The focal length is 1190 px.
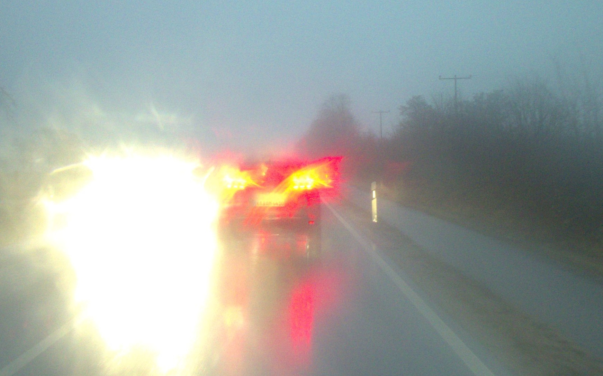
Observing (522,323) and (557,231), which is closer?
(522,323)

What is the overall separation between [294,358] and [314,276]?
4.35 ft

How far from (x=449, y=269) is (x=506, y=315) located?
592 centimetres

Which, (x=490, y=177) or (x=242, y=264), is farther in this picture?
(x=490, y=177)

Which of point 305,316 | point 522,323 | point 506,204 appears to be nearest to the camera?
point 522,323

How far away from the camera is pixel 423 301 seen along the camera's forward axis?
13.3 m

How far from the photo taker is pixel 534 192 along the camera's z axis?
2985cm

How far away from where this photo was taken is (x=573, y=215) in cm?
2598

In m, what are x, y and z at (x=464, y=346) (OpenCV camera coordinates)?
(1.37, 1.32, 9.97)

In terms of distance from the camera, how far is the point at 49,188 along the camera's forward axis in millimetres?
31035

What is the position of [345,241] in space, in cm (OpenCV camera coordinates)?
(70, 84, 1882)

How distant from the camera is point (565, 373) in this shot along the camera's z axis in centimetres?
918

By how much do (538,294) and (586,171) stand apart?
10.9m

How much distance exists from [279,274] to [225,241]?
102 cm

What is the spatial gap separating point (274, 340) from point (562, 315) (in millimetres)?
6554

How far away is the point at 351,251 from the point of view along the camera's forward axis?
18.7 m

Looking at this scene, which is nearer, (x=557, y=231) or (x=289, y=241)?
(x=289, y=241)

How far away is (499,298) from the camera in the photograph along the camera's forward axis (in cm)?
1456

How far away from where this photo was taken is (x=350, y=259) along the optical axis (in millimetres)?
18732

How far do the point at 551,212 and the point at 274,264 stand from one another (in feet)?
39.7

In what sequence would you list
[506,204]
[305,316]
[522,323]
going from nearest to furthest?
1. [522,323]
2. [305,316]
3. [506,204]

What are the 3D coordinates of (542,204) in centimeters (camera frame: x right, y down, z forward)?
(599, 39, 2946)

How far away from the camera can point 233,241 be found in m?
18.9
